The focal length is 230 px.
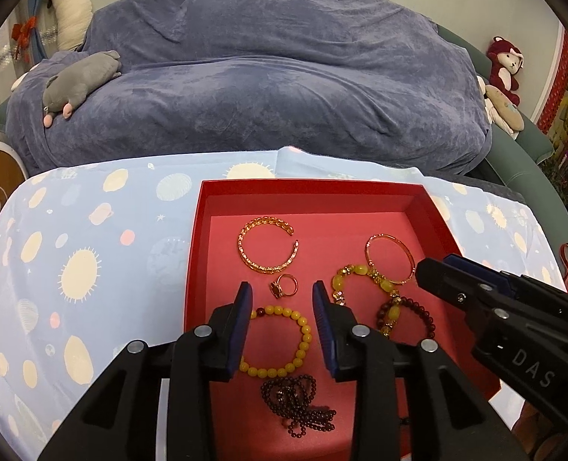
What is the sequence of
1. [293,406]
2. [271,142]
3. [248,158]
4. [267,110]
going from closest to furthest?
1. [293,406]
2. [248,158]
3. [267,110]
4. [271,142]

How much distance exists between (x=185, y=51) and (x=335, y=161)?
0.993 metres

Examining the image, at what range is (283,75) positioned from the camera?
64.4cm

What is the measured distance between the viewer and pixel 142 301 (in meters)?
0.172

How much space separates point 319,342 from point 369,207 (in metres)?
0.158

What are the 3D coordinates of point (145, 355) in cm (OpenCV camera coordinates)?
(-4.9, 4.4, 6.2)

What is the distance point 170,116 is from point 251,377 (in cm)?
70.5

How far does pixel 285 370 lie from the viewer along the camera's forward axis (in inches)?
5.97

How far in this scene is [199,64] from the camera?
0.746 metres

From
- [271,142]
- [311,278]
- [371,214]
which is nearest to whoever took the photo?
[311,278]

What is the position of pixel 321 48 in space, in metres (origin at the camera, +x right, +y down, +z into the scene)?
(0.167, -0.796, 0.773)

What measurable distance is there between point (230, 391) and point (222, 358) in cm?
10.7

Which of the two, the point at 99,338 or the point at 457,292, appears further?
the point at 99,338

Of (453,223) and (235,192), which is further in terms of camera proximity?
(453,223)

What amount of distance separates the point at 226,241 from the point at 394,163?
2.619 feet

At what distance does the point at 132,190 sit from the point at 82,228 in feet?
0.279

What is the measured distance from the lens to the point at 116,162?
0.919 feet

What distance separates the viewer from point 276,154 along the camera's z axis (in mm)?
310

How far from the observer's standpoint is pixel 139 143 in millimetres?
609

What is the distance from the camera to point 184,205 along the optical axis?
0.792 feet

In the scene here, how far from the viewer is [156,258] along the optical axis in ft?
0.655

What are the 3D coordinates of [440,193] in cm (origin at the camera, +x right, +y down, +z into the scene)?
(24.5, -5.7, 29.9)

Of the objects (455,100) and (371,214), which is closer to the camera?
(371,214)
